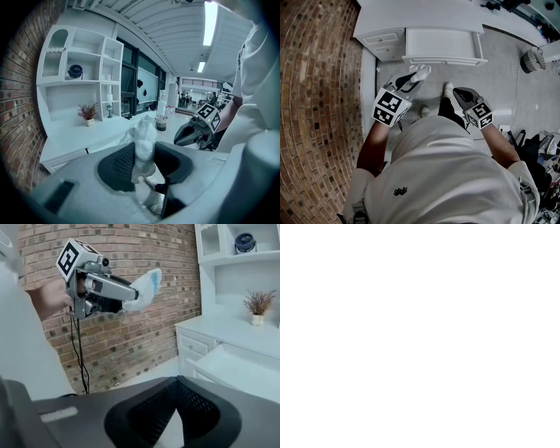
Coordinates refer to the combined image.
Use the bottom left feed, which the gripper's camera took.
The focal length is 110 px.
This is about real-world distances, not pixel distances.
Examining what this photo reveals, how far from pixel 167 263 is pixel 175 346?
0.796 metres

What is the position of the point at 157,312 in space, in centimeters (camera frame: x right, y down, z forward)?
(13.6, -19.5, 93.4)

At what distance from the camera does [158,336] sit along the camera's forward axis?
3.300 feet

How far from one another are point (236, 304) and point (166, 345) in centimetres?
81.4

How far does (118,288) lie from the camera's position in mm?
192

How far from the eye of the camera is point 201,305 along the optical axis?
110.6 centimetres

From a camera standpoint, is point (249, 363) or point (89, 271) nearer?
point (89, 271)

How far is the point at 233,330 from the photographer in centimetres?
55.1

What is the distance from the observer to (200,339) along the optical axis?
67.1cm

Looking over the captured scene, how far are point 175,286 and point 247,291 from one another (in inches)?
26.92

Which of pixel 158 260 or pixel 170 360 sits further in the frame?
pixel 170 360

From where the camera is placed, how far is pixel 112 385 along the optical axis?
3.167 ft

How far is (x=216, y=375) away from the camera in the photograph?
33.6 cm

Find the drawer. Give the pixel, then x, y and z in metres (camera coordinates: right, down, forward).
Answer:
[267, 379], at (0.548, 0.230, 0.288)

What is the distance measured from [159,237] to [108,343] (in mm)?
929

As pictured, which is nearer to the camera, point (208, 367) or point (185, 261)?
point (208, 367)

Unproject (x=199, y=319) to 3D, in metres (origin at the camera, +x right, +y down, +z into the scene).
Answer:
(0.515, -0.141, 0.887)

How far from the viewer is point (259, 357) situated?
353 mm
